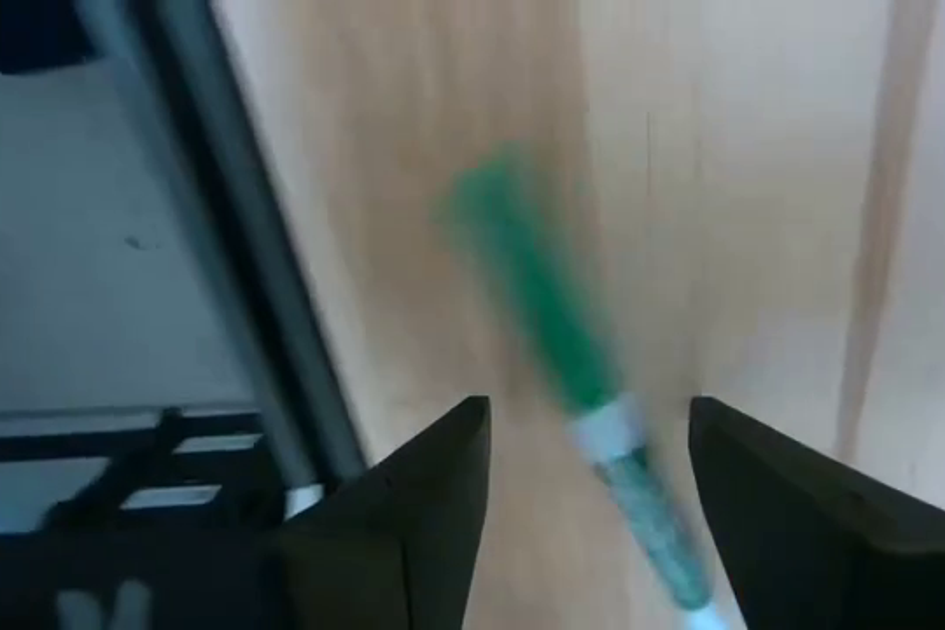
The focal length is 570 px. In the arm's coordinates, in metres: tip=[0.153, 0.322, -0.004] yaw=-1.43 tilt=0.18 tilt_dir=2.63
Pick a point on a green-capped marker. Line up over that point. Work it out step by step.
Green-capped marker: pixel (578, 385)
Where the gripper would land: (589, 413)
Error right in the image ≈ -0.002 m
Error up in the image ≈ 0.006 m
Image right, in the arm's axes = (cos(yaw), sin(yaw)) = (cos(-1.43), sin(-1.43)) = (0.140, -0.990)
Image up, in the arm's axes = (-sin(yaw), cos(yaw)) = (0.990, 0.140)
Move = error right × image right + error up × image up = -0.002 × (0.140, -0.990) + 0.006 × (0.990, 0.140) = (0.006, 0.003) m
New position = tip + move = (0.153, 0.322) + (0.006, 0.003) = (0.159, 0.325) m
Length of the move = √(0.006² + 0.003²) = 0.007 m
Lined up before the move (within 0.02 m)? 0.007 < 0.02, so yes
